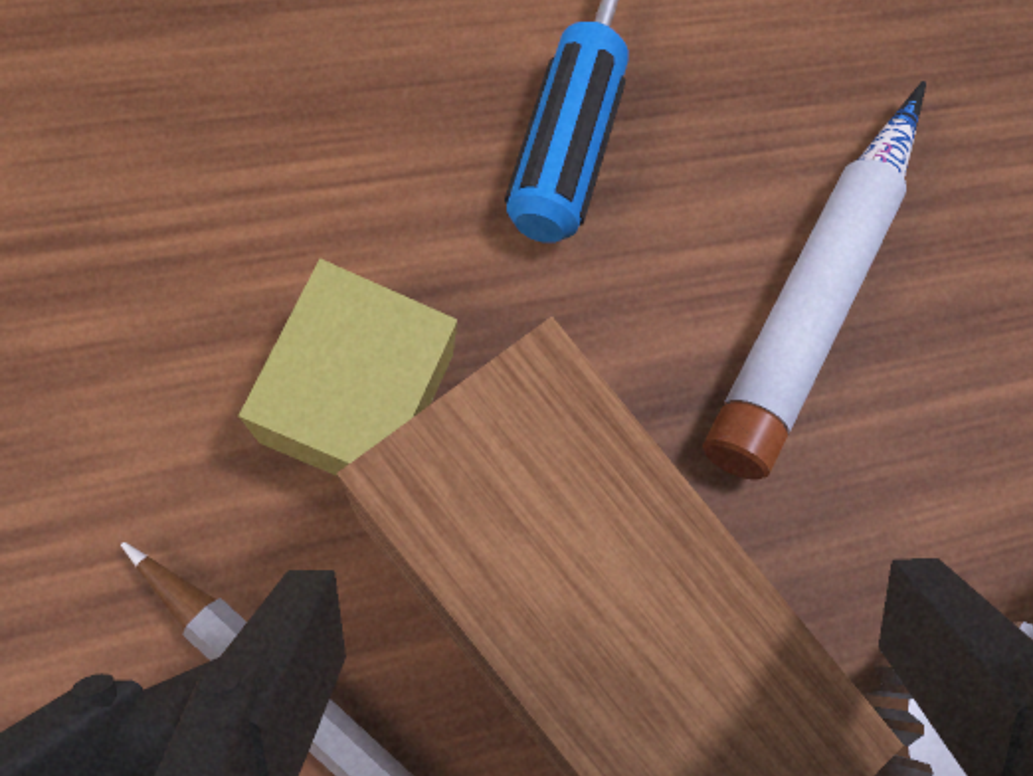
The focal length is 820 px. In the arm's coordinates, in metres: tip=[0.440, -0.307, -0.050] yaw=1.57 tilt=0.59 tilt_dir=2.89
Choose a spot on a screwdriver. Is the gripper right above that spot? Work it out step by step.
Screwdriver: at (572, 121)
Going straight down, the gripper lands at: (608, 611)
Offset right in the image ~ 0.004 m
Offset up in the image ~ 0.117 m
Image right, in the arm's axes = (cos(yaw), sin(yaw)) = (cos(1.57), sin(1.57)) = (0.001, 1.000)
Image up, in the arm's axes = (-sin(yaw), cos(yaw)) = (-1.000, 0.001)
Move = offset right * image right + offset up * image up = 0.004 * (0.001, 1.000) + 0.117 * (-1.000, 0.001) = (-0.117, 0.004) m
Target = tip + move = (0.440, -0.307) + (-0.117, 0.004) = (0.323, -0.303) m
Length of the move = sqrt((-0.117)**2 + 0.004**2) = 0.117 m
Lined up (within 0.02 m)? 0.117 >= 0.02, so no
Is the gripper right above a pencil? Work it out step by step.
Pencil: at (337, 727)
Going straight down, the gripper lands at: (608, 611)
Offset right in the image ~ -0.048 m
Offset up in the image ~ -0.022 m
Image right, in the arm's axes = (cos(yaw), sin(yaw)) = (cos(1.57), sin(1.57)) = (0.001, 1.000)
Image up, in the arm's axes = (-sin(yaw), cos(yaw)) = (-1.000, 0.001)
Move = offset right * image right + offset up * image up = -0.048 * (0.001, 1.000) + (-0.022) * (-1.000, 0.001) = (0.022, -0.048) m
Target = tip + move = (0.440, -0.307) + (0.022, -0.048) = (0.462, -0.355) m
Length of the move = sqrt(0.022**2 + (-0.048)**2) = 0.053 m
Lined up (within 0.02 m)? 0.053 >= 0.02, so no
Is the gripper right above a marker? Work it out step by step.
Marker: at (814, 303)
Going straight down, the gripper lands at: (608, 611)
Offset right in the image ~ 0.063 m
Offset up in the image ~ 0.075 m
Image right, in the arm's axes = (cos(yaw), sin(yaw)) = (cos(1.57), sin(1.57)) = (0.001, 1.000)
Image up, in the arm's axes = (-sin(yaw), cos(yaw)) = (-1.000, 0.001)
Move = offset right * image right + offset up * image up = 0.063 * (0.001, 1.000) + 0.075 * (-1.000, 0.001) = (-0.075, 0.063) m
Target = tip + move = (0.440, -0.307) + (-0.075, 0.063) = (0.365, -0.244) m
Length of the move = sqrt((-0.075)**2 + 0.063**2) = 0.098 m
Lined up (within 0.02 m)? 0.098 >= 0.02, so no
